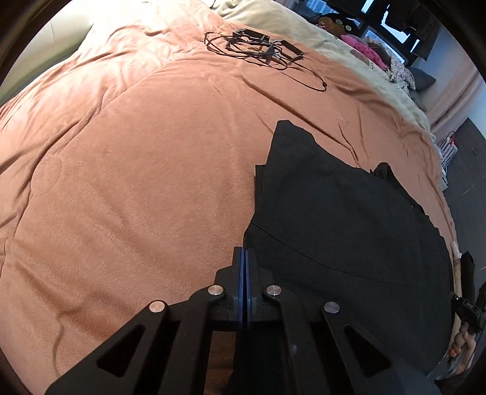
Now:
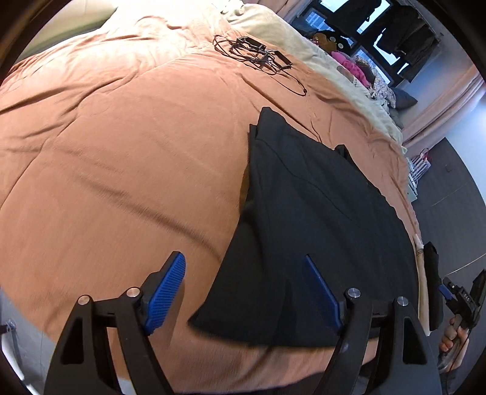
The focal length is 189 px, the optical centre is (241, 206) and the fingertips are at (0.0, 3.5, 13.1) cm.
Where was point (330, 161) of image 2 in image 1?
[373, 197]
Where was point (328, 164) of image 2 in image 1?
[373, 204]
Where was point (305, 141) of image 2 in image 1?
[341, 175]
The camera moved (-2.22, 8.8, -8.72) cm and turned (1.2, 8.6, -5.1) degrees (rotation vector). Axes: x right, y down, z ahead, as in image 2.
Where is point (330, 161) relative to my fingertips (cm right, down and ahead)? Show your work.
Match in image 1: (373, 197)
Lens distortion: too large to triangulate
Estimated depth ≈ 30.0 cm
Right of the camera ≈ 15.5 cm
Down from the camera ≈ -7.9 cm
Offset = (right, down, depth) - fingertips = (15.5, -7.9, 30.0) - (0.0, 3.5, 13.1) = (15.5, -11.4, 16.9) cm
Would the fingertips close on that exact spot? no
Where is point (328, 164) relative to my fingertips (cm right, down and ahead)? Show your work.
Match in image 1: (373, 204)
Lens distortion: too large to triangulate
Estimated depth ≈ 29.2 cm
Right of the camera ≈ 14.7 cm
Down from the camera ≈ -7.1 cm
Offset = (right, down, depth) - fingertips = (14.7, -7.1, 29.2) - (0.0, 3.5, 13.1) = (14.7, -10.6, 16.1) cm
Would the fingertips close on that exact spot? no
